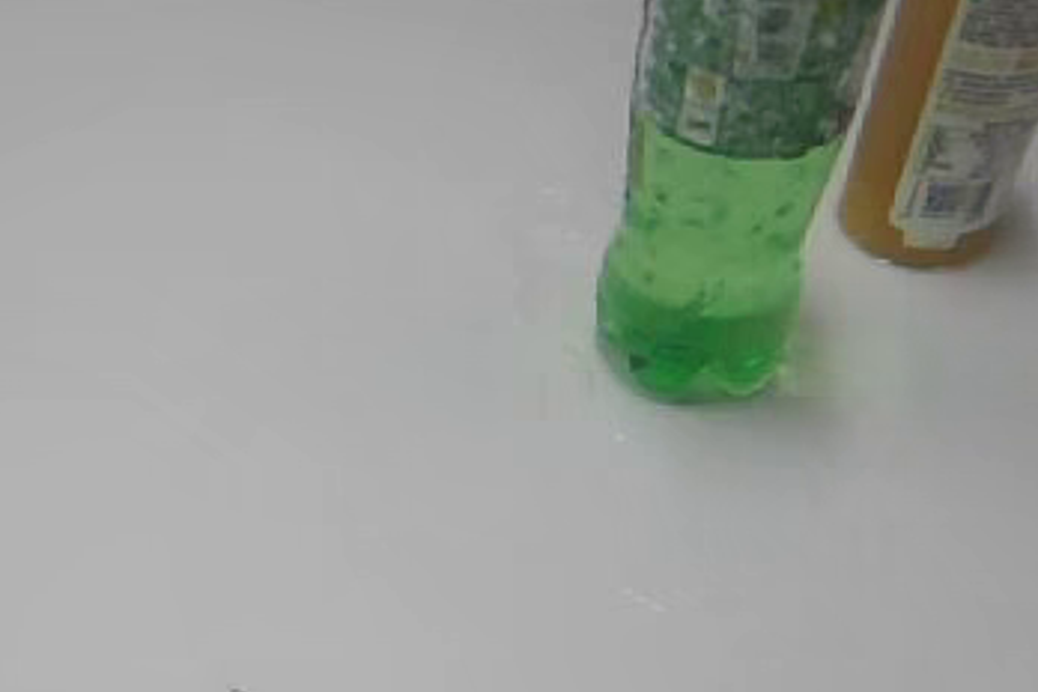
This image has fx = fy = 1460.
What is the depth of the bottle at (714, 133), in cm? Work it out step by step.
Real size ≈ 5.4 cm
Endpoints: (634, 118), (836, 157)
Size in the image = √((836 − 634)² + (157 − 118)²) = 206 px
Distance from the camera = focal length × real size / size in the image = 1460 × 5.4 / 206 = 38.3 cm
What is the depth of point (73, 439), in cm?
46.6
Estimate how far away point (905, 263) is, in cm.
50.0
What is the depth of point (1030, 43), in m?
0.433
